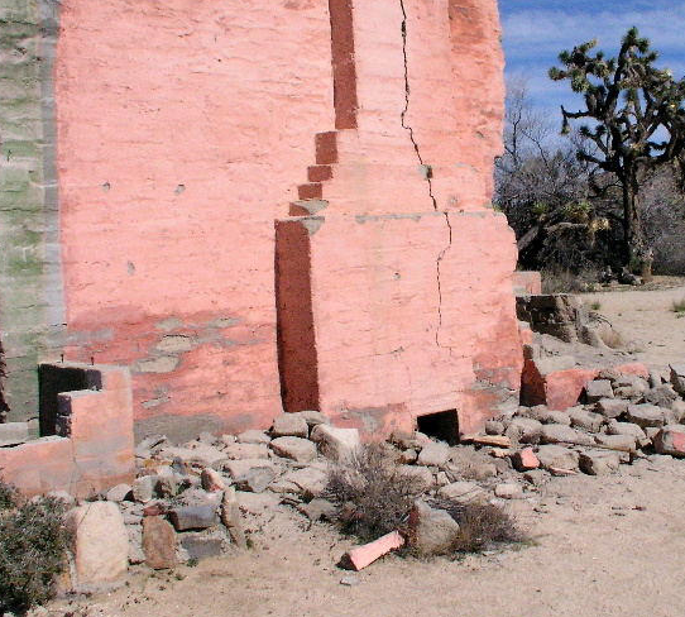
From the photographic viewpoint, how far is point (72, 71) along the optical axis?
6.19 metres

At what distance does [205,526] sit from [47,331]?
2108 mm

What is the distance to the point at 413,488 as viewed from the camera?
19.0 ft

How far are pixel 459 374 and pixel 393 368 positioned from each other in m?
0.82

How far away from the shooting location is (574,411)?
7.97 metres

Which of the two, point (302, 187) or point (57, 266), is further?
point (302, 187)

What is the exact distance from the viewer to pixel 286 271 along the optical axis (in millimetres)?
7098

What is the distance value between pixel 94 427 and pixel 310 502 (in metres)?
1.47

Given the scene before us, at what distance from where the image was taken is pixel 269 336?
7.18 m

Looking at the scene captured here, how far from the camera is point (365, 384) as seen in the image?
7.19 m

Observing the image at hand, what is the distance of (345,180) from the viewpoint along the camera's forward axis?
7.24 meters

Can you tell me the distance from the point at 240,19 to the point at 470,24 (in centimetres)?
249

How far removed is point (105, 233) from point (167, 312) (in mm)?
790

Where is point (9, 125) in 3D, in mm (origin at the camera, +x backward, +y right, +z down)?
(-5986, -2389, -1310)

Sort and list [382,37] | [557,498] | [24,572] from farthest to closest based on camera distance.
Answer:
1. [382,37]
2. [557,498]
3. [24,572]

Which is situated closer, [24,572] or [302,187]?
[24,572]

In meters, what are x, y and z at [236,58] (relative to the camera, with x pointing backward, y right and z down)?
(-6.95, -0.88, -2.09)

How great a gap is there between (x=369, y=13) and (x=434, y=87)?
930 mm

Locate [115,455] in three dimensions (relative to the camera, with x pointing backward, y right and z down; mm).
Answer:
(-5406, -1448, 938)

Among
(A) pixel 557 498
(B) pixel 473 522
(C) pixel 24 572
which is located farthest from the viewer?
(A) pixel 557 498

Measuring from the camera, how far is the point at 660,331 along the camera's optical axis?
50.4 ft

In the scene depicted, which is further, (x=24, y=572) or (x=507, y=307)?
(x=507, y=307)

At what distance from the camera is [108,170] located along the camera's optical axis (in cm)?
634
